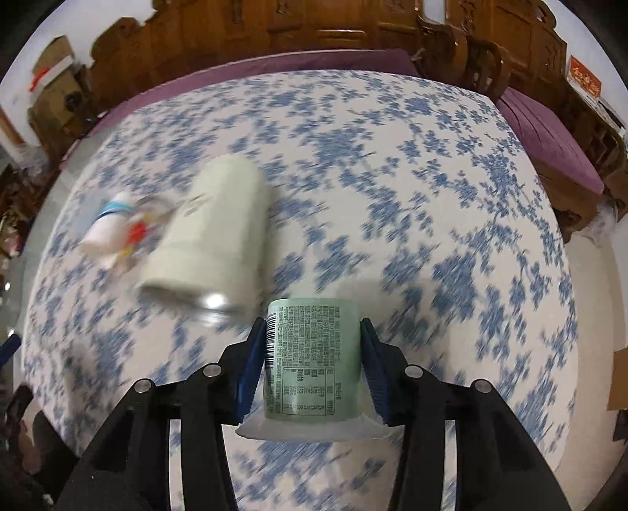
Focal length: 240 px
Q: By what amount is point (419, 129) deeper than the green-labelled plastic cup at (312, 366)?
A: 18.6 cm
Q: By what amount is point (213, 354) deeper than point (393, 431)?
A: 4.0 cm
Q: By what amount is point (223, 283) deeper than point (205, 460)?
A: 9.5 cm
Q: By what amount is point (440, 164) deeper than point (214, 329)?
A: 5.2 cm
